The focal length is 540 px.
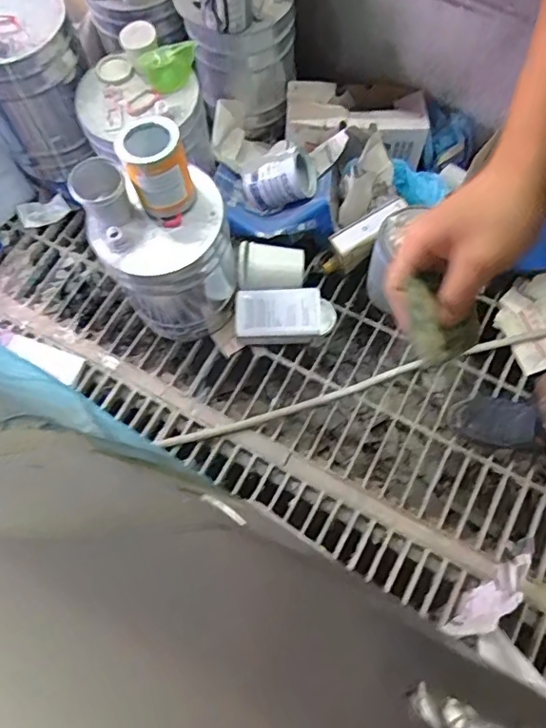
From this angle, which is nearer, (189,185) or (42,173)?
(189,185)

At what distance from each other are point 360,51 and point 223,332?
70.8 centimetres

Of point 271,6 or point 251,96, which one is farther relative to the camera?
point 251,96

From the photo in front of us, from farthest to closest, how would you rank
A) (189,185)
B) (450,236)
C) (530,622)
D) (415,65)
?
1. (415,65)
2. (530,622)
3. (189,185)
4. (450,236)

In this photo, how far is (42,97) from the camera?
3.417 ft

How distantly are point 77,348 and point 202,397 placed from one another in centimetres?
30.5

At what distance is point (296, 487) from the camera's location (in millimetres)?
1128

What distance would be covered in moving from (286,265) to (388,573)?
0.68 meters

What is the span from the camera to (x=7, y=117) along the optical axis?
1.08 m

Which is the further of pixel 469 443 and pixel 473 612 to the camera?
pixel 469 443

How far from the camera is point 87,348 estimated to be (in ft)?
4.02

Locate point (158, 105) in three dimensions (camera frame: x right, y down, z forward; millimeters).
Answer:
(-218, -491, 1028)

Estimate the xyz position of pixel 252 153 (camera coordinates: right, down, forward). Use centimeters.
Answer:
(-4.9, -50.1, 128.7)

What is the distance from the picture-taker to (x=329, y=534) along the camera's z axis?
1.09m

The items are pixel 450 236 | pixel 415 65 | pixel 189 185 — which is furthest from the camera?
pixel 415 65

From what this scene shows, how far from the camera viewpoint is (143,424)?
1.18m

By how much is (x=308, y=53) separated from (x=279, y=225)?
1.302 feet

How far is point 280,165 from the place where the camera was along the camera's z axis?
3.690 ft

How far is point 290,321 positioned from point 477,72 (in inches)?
26.45

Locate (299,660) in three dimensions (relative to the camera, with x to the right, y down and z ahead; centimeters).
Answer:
(1.3, 14.3, 26.1)

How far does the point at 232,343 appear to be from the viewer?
1.19 metres

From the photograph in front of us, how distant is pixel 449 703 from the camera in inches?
8.84

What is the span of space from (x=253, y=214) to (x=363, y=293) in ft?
1.02
